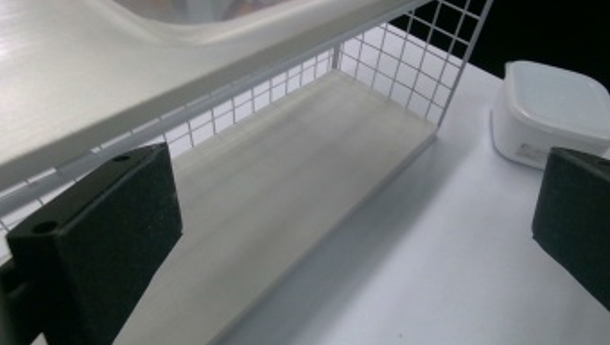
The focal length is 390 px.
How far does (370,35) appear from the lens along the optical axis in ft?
1.894

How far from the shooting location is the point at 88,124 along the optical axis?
0.117 meters

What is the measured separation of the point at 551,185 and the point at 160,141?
1.196 ft

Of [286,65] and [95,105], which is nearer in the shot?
[95,105]

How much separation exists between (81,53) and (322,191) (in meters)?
0.236

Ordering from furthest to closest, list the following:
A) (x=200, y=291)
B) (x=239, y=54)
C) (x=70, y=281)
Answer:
(x=200, y=291) → (x=239, y=54) → (x=70, y=281)

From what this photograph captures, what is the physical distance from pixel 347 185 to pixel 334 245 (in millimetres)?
57

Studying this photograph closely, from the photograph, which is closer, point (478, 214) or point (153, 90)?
point (153, 90)

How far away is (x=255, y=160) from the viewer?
36.8 cm

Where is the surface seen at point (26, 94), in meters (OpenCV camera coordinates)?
(-0.085, -0.024, 0.123)

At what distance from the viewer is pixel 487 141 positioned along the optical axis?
17.26 inches

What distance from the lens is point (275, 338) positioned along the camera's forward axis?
0.900 feet

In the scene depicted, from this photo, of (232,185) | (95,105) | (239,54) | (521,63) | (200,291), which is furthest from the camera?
(521,63)

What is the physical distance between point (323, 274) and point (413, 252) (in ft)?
0.268

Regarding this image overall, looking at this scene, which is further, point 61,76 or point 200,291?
point 200,291

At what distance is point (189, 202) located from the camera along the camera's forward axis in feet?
1.086

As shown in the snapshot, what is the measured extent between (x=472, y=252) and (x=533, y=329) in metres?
0.074

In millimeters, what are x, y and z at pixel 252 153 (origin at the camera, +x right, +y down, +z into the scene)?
(-50, -18, 373)

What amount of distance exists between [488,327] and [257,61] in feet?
0.870

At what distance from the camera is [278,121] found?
1.341 feet

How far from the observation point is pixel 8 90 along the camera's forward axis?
0.407 ft

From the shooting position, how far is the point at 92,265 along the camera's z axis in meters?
0.066

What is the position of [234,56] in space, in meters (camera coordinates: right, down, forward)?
(-0.026, -0.043, 0.146)
